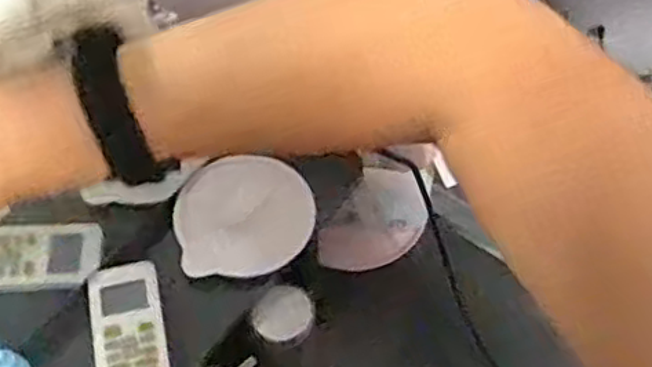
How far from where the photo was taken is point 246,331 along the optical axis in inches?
25.96

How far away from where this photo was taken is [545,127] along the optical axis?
28.9 centimetres

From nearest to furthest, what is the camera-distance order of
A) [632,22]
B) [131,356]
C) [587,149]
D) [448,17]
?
[587,149] → [448,17] → [131,356] → [632,22]

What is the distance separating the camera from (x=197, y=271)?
2.185 ft

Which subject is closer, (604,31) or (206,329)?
(206,329)

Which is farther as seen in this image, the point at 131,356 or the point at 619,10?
the point at 619,10

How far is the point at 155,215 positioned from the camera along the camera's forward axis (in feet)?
2.25

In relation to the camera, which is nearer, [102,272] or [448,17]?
[448,17]

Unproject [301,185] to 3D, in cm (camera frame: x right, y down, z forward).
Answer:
(-2.2, 0.2, 70.0)

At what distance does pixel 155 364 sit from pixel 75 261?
4.55 inches

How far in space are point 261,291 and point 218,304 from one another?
0.04 m

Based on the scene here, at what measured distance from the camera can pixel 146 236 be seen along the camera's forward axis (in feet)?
2.21

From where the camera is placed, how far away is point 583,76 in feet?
0.95

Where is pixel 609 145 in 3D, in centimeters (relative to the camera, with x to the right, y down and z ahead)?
(9.7, -1.3, 27.3)

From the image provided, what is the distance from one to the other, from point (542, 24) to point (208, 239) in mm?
426

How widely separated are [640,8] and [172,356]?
1.713 ft

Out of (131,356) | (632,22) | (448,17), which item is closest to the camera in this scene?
(448,17)

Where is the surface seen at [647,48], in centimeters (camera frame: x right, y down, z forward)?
(30.8, -12.9, 77.0)

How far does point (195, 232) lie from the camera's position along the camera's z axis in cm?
67.9

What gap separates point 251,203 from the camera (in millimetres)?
688

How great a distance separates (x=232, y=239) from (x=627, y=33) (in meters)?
0.43

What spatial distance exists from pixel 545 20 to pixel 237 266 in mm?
416

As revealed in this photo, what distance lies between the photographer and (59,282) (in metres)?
0.65
